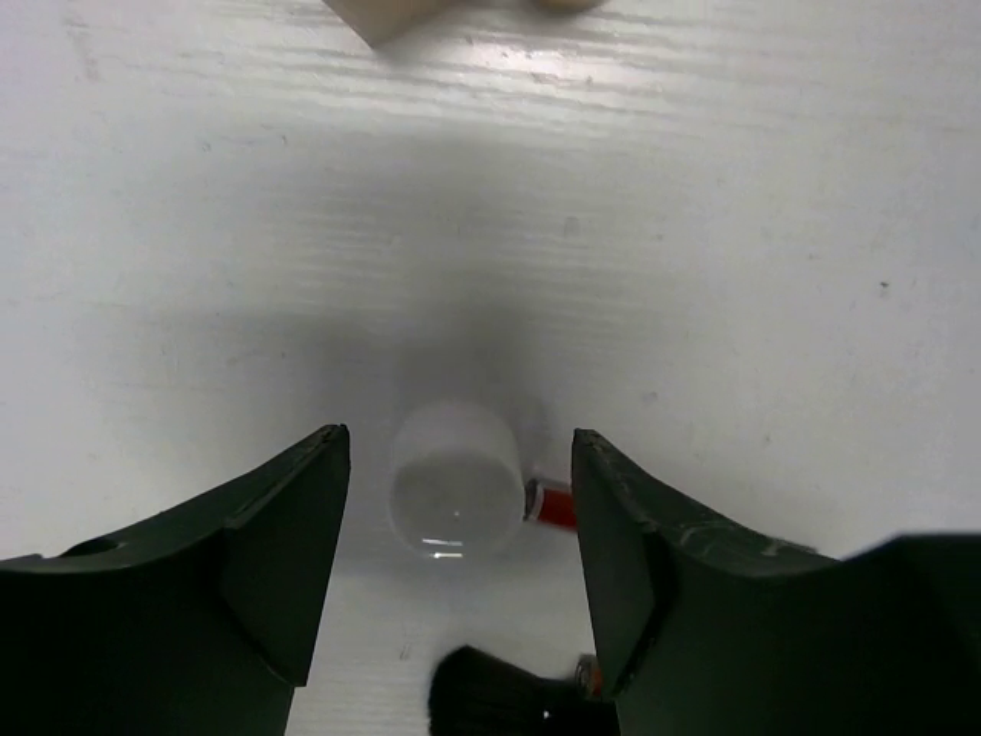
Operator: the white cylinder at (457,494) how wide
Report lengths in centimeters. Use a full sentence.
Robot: The width of the white cylinder at (457,494) is 3.8 cm.
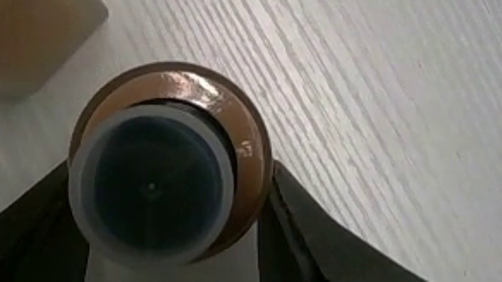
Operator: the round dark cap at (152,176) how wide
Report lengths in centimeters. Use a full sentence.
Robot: The width of the round dark cap at (152,176) is 2.6 cm.
